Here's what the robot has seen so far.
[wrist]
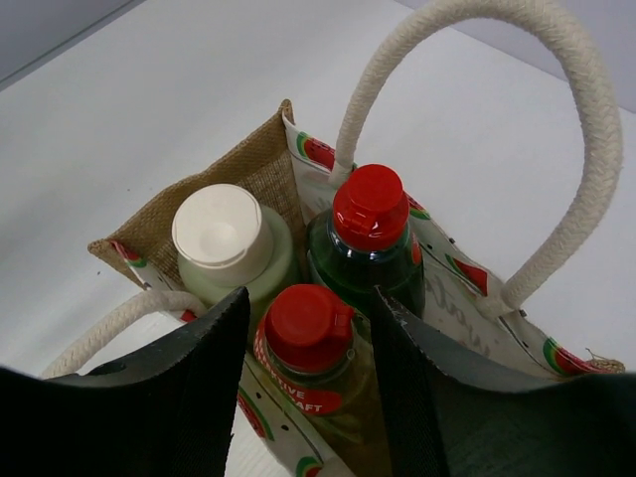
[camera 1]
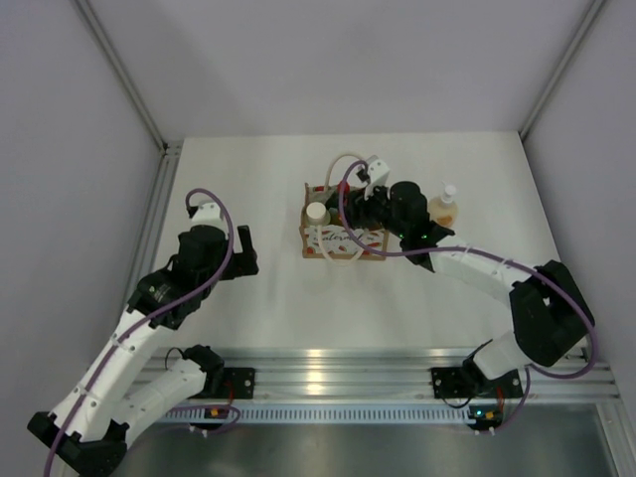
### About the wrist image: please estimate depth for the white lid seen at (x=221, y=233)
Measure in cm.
19.5

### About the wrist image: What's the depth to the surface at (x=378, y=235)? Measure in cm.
14.7

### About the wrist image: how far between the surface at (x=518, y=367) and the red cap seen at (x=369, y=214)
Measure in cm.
12.6

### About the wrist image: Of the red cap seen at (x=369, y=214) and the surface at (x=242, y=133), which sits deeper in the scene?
surface at (x=242, y=133)

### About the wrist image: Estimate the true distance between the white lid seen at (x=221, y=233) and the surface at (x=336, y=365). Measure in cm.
9.3

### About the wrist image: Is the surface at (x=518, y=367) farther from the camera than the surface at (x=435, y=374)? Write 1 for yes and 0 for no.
1

